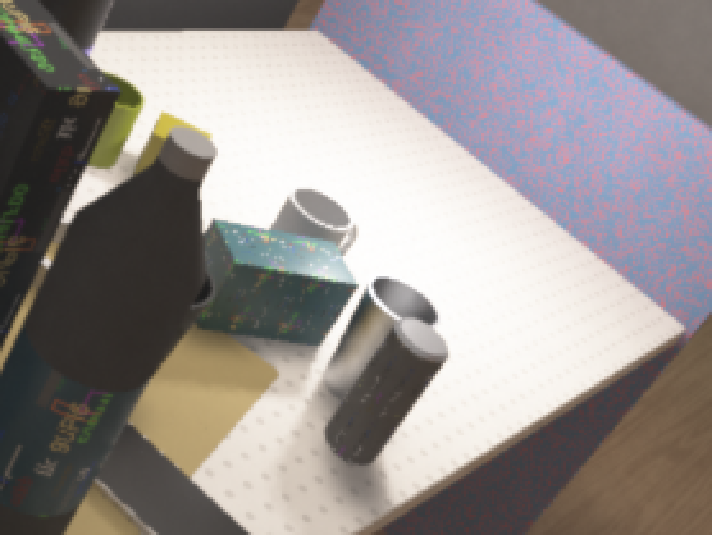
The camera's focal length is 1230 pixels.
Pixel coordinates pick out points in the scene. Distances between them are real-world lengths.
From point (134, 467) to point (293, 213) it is 37.6 centimetres.
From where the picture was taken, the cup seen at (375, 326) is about 110.3 centimetres away.
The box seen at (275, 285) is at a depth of 112.2 centimetres.
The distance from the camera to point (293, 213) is 121.4 centimetres.
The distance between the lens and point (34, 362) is 73.0 centimetres.
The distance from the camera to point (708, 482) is 275.7 centimetres.
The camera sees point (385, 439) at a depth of 106.6 centimetres.
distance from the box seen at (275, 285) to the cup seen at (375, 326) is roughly 10.0 centimetres
